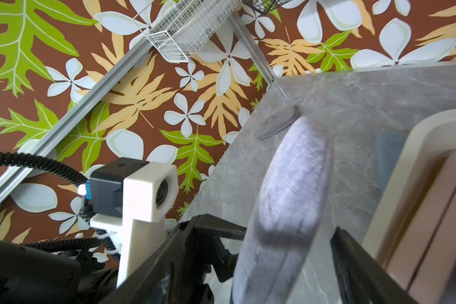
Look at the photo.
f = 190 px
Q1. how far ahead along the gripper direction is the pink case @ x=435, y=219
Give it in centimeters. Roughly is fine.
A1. Approximately 5 cm

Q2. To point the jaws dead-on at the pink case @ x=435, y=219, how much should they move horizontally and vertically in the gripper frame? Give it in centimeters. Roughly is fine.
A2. Right 16 cm, down 4 cm

